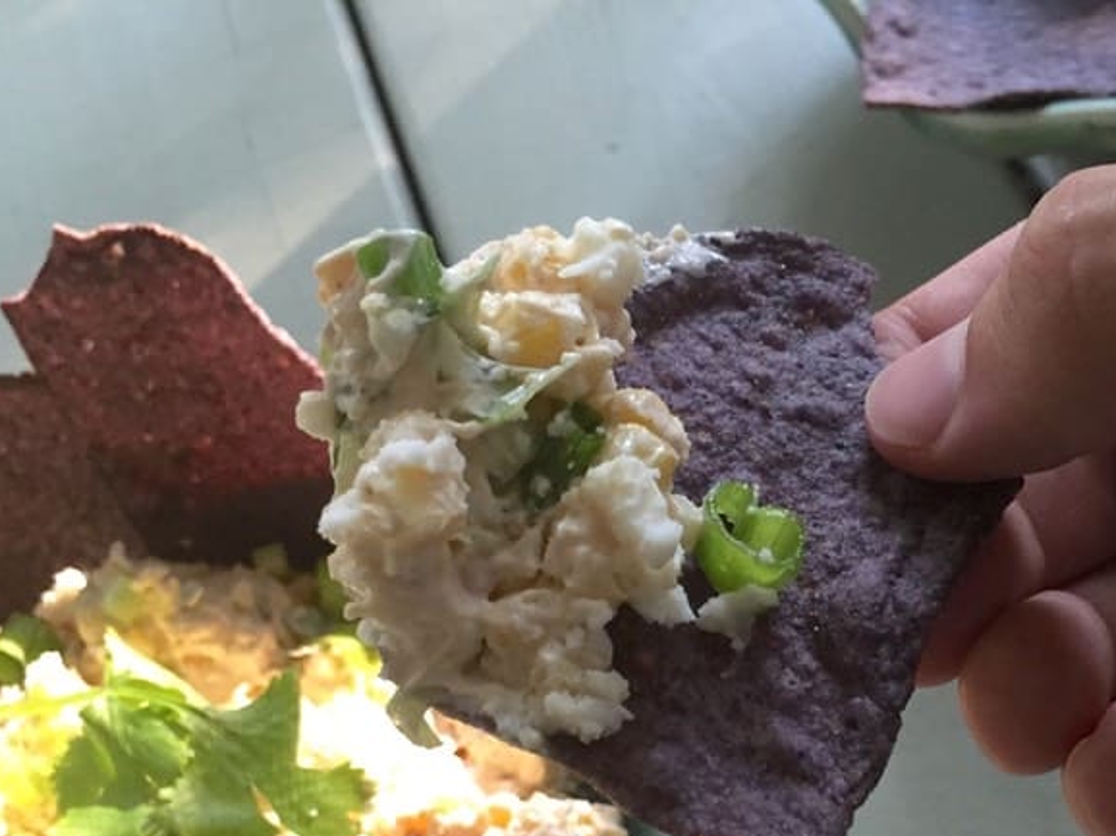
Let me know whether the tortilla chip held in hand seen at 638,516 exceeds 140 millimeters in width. No.
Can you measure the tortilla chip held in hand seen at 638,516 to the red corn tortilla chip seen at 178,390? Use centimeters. Roughly 7.2 centimeters.
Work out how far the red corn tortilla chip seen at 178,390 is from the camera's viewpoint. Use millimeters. Roughly 276 millimeters.
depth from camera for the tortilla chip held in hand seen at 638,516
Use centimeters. Roughly 22.9 centimeters.
